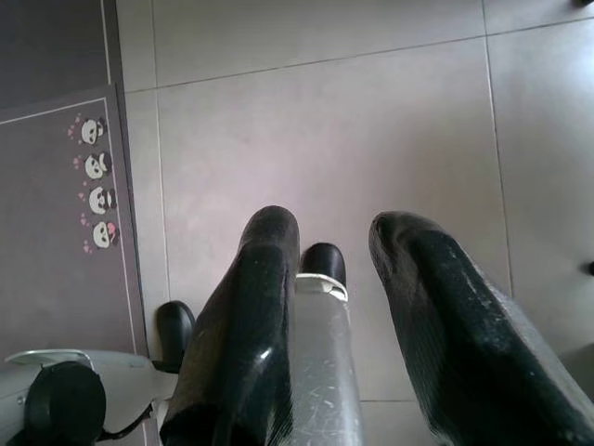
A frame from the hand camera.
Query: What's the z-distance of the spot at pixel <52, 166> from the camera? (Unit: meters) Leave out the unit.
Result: 0.735
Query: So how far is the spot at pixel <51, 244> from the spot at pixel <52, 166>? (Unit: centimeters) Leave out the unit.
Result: 15.3
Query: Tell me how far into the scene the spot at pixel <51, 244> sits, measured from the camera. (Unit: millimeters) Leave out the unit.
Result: 735
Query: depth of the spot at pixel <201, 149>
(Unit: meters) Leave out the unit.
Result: 0.685
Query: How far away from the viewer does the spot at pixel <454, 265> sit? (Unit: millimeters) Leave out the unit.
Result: 65
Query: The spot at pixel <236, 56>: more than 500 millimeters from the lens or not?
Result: yes
